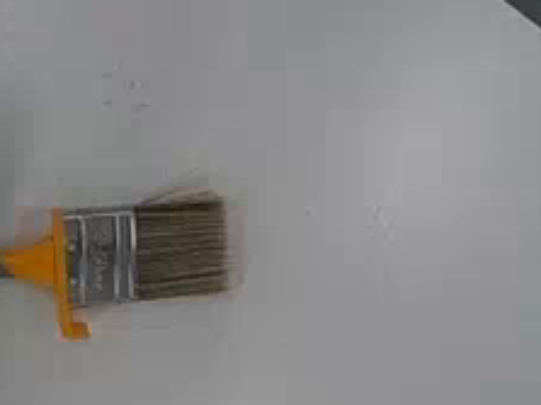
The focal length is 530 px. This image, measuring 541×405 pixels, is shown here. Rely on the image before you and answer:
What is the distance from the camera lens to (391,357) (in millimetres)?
351

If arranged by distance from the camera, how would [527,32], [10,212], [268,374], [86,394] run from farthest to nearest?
[527,32] > [268,374] > [86,394] > [10,212]

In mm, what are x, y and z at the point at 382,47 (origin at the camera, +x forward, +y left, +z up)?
(315, -62, 89)

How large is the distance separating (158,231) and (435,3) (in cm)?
21.0

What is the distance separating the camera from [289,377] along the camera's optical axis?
0.321m

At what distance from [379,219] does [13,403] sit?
0.231 m

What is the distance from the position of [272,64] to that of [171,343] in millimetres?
162

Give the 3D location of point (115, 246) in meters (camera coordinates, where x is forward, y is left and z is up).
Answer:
(0.251, 0.076, -0.022)

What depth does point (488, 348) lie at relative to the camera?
38.4cm

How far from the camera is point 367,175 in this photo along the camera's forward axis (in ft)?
1.060

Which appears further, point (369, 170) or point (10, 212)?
point (369, 170)

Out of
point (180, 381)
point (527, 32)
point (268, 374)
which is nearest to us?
point (180, 381)

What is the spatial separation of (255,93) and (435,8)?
123 mm

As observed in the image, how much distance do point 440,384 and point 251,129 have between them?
8.56 inches

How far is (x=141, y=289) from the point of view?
26.0 centimetres

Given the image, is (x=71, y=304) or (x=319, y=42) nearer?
(x=71, y=304)

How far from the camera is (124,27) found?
0.251 meters

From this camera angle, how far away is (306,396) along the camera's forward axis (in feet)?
1.076

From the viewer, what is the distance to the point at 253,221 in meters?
0.296

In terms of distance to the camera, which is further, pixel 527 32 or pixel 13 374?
pixel 527 32

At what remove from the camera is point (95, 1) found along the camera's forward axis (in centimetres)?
24.3

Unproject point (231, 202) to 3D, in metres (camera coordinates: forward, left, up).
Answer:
(0.289, 0.022, 0.000)
